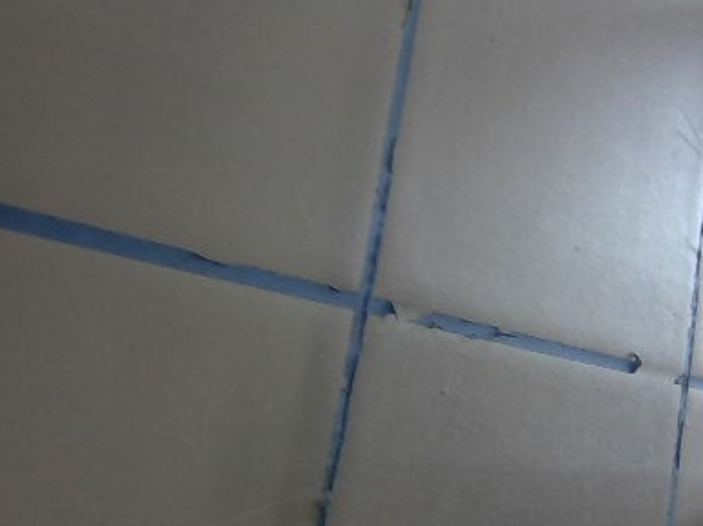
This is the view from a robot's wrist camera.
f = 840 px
point-to-point distance the surface at (578, 69)–the surface at (2, 374) (cm): 44.7
dist the surface at (475, 347) to the surface at (574, 510) (cm): 17.0
the surface at (267, 37)–the surface at (64, 448) distance (cm): 21.5
the surface at (600, 412) depth estimate (cm): 63.5
more remote of the surface at (475, 347) and the surface at (2, 374): surface at (475, 347)
range to the surface at (578, 69) (cm): 60.8
camera-to-surface at (64, 448) distance (cm): 35.3
